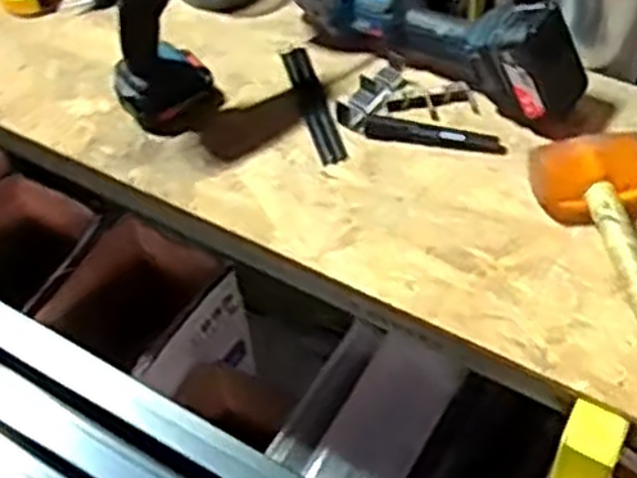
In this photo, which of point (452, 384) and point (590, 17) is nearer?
point (590, 17)

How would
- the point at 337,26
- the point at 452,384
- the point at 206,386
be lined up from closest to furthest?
the point at 337,26
the point at 452,384
the point at 206,386

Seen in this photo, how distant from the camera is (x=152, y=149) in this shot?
94.8 centimetres

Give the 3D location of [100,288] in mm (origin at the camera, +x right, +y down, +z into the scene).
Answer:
(-340, 75, 1431)

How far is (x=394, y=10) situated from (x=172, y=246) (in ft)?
2.065

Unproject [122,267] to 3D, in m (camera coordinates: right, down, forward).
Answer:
(-0.307, 0.043, 1.433)

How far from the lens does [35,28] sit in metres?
1.093

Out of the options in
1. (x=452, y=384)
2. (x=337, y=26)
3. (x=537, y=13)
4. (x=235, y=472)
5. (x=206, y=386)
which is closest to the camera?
(x=235, y=472)

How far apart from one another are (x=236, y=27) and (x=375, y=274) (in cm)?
39.2

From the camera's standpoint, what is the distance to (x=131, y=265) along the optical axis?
144.7 centimetres

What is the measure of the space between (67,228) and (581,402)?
100.5cm

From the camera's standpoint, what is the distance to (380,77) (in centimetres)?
97.1

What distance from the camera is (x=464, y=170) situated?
0.894 m

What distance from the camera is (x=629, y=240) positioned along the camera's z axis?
0.788 meters

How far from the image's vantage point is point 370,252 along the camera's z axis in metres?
0.842

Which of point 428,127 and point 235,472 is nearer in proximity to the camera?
point 235,472

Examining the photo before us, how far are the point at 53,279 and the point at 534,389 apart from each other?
2.690ft

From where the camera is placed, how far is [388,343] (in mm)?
1187

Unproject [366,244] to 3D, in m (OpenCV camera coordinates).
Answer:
(0.046, 0.004, 0.847)

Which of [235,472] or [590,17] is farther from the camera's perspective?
[590,17]

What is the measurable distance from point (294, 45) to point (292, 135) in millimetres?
140

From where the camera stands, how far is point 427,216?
0.867 m

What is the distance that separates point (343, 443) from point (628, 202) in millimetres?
503
